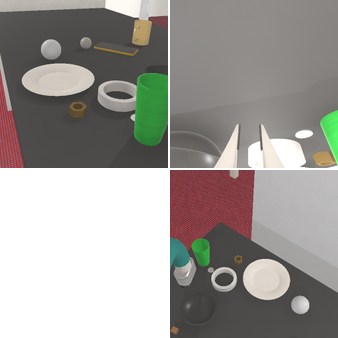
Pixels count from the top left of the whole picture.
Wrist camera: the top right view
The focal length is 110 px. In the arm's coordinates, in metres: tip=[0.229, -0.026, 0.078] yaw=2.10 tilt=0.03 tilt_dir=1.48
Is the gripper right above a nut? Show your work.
Nut: at (324, 158)
Going straight down, the gripper lands at: (249, 113)
Gap right in the picture ≈ 0.145 m
Gap up in the picture ≈ -0.138 m
Picture right, in the arm's axes = (cos(yaw), sin(yaw)) = (cos(2.10), sin(2.10)) = (-0.505, 0.863)
Picture up, in the arm's axes = (-sin(yaw), cos(yaw)) = (-0.863, -0.505)
Move = gap right * picture right + gap up * picture up = 0.145 * (-0.505, 0.863) + (-0.138) * (-0.863, -0.505) = (0.046, 0.195) m
Goal = tip + move = (0.229, -0.026) + (0.046, 0.195) = (0.275, 0.169) m
Length of the move = sqrt(0.046^2 + 0.195^2) = 0.200 m
Lined up (within 0.02 m)? 0.200 >= 0.02, so no
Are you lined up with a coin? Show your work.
Coin: at (303, 133)
Going straight down, the gripper lands at: (249, 113)
Gap right in the picture ≈ 0.080 m
Gap up in the picture ≈ -0.051 m
Picture right, in the arm's axes = (cos(yaw), sin(yaw)) = (cos(2.10), sin(2.10)) = (-0.505, 0.863)
Picture up, in the arm's axes = (-sin(yaw), cos(yaw)) = (-0.863, -0.505)
Move = gap right * picture right + gap up * picture up = 0.080 * (-0.505, 0.863) + (-0.051) * (-0.863, -0.505) = (0.004, 0.095) m
Goal = tip + move = (0.229, -0.026) + (0.004, 0.095) = (0.233, 0.069) m
Length of the move = sqrt(0.004^2 + 0.095^2) = 0.095 m
Lined up (within 0.02 m)? 0.095 >= 0.02, so no
